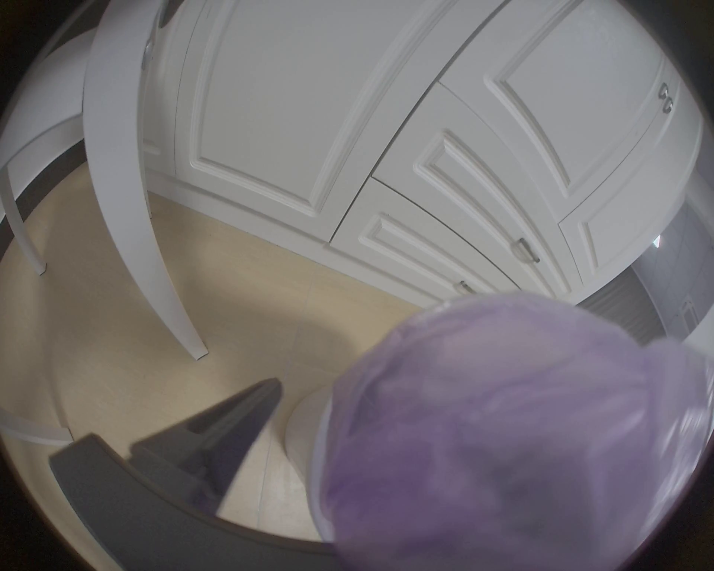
1. What's the spatial distance between the spot at x=318, y=192 and the spot at x=182, y=264? (Unit: inches) Digits only.
12.5
2. Give me the depth of the spot at x=186, y=251. (Unit: inches) Digits only.
13.0
3. Can you tell how far the spot at x=314, y=294 is from the camera? (Unit: inches) Digits only.
17.5
4. what depth is the spot at x=182, y=264 at
(Unit: inches) Digits only.
12.3
5. Depth reading at the spot at x=289, y=135? (Unit: inches) Digits only.
10.1
6. Depth of the spot at x=192, y=351 from the viewer? (Unit: inches) Digits only.
8.8
